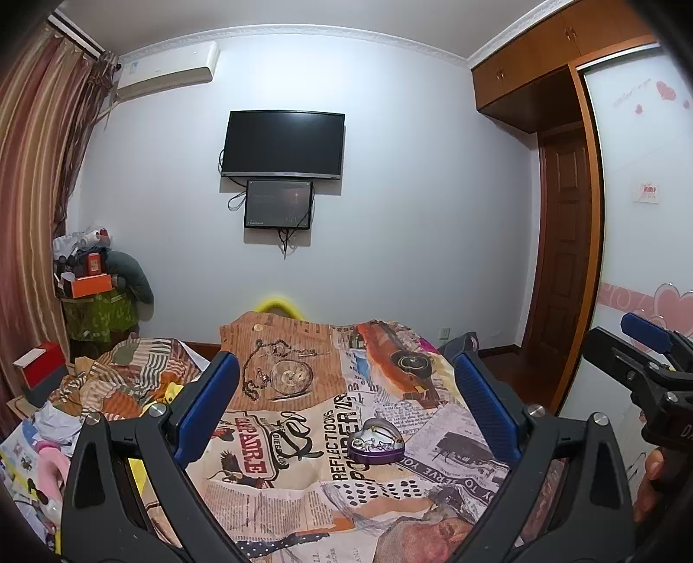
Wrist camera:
Query: dist the purple heart-shaped tin located at <376, 442> to the dark television located at <284, 145>? Measure in m.
Result: Just about 1.52m.
Query: At what distance from the camera does the purple heart-shaped tin located at <376, 442> appear? Measure in m.
Result: The camera is 0.41m from the purple heart-shaped tin located at <376, 442>.
Query: Between the wooden door located at <563, 269> and the smaller screen located at <278, 205>, what's the distance? Measure in m.
Result: Looks like 2.10m.
Query: Note to self: check how much farther pixel <166, 311> is from the camera than the newspaper-print bedcover located at <303, 438>. Measure in m.
Result: 1.05m behind.
